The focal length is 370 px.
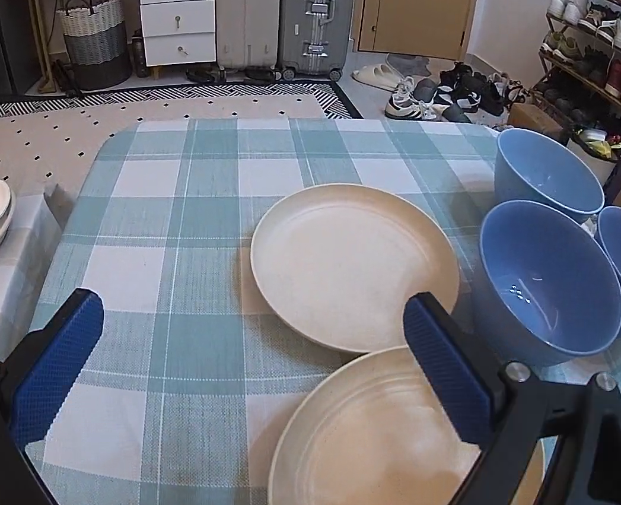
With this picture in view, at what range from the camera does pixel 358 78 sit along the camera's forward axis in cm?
215.9

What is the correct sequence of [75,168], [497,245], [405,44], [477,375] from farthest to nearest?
1. [405,44]
2. [75,168]
3. [497,245]
4. [477,375]

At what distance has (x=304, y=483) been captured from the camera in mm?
257

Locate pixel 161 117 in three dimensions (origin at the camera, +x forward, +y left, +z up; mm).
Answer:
(1630, 747, 671)

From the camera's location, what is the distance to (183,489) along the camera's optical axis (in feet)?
0.809

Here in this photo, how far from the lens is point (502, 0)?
198.4cm

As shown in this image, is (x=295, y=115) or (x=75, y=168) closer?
(x=75, y=168)

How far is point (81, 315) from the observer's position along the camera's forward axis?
0.291ft

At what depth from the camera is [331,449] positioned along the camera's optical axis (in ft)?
0.918

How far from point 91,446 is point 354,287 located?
319 millimetres

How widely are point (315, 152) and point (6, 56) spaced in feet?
7.092

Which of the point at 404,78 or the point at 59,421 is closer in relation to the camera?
the point at 59,421

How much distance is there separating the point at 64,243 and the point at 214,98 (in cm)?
165.1

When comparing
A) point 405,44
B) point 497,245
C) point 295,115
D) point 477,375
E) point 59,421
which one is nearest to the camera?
point 477,375

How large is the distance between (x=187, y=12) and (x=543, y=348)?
212.1cm

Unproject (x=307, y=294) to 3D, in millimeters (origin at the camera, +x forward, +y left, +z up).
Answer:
(399, 3, -45)

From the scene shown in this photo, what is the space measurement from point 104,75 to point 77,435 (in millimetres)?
2161

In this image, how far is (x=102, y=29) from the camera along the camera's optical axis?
151.9cm

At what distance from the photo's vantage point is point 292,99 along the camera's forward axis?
1.896m

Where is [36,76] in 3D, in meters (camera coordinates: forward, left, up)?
(1.724, 1.833, 1.133)

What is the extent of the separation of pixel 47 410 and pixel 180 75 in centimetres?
234.8

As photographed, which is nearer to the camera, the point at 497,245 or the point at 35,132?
the point at 497,245

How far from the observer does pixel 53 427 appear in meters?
0.249
